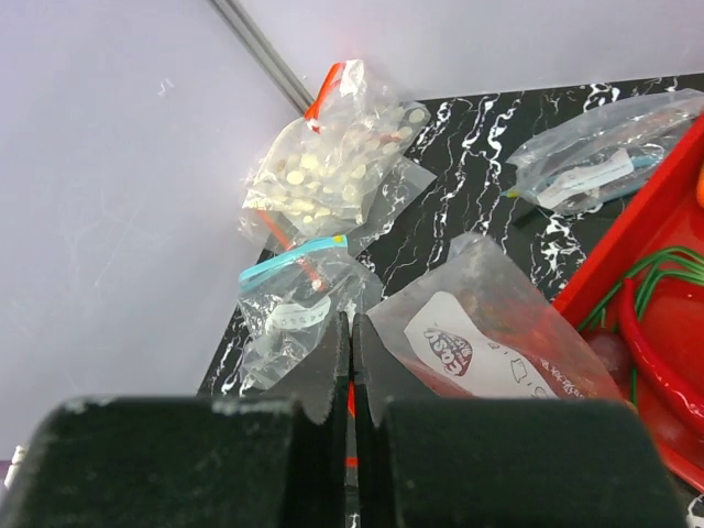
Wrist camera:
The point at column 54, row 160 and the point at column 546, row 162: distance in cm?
Approximately 61.6 cm.
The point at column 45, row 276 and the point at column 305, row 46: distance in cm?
Approximately 55.1 cm.
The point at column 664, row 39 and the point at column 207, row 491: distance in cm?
Approximately 70.0 cm.
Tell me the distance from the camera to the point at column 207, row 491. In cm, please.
Approximately 3.0 cm.
